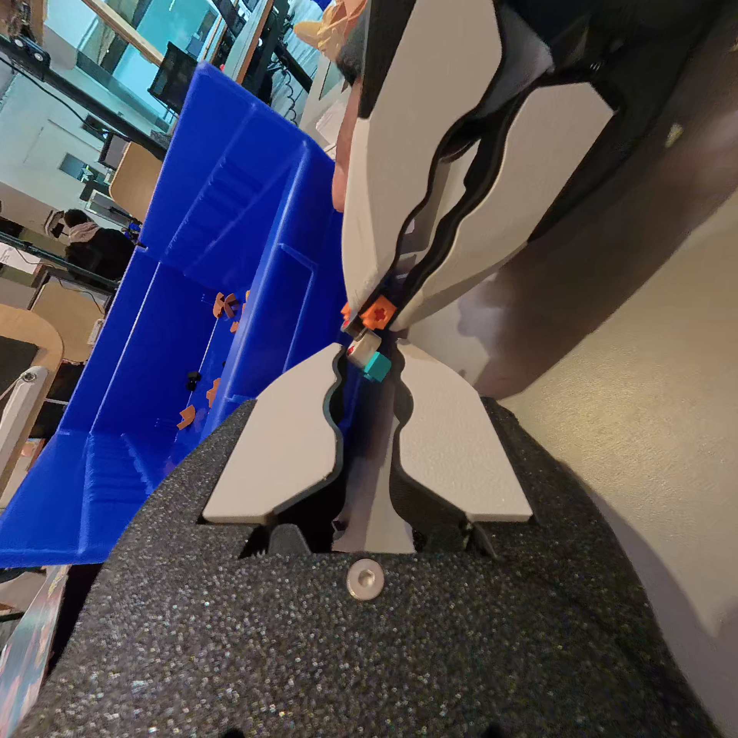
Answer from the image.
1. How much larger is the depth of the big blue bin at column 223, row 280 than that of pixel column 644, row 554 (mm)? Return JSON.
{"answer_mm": 238}
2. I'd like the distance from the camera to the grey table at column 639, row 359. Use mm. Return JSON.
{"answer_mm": 127}
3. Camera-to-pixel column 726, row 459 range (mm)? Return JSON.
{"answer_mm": 103}
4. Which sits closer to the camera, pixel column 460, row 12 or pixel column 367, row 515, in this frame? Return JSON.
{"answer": "pixel column 460, row 12"}
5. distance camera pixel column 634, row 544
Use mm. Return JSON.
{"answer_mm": 111}
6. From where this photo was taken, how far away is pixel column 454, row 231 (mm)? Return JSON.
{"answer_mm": 101}
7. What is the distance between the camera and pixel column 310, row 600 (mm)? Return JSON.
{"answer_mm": 47}
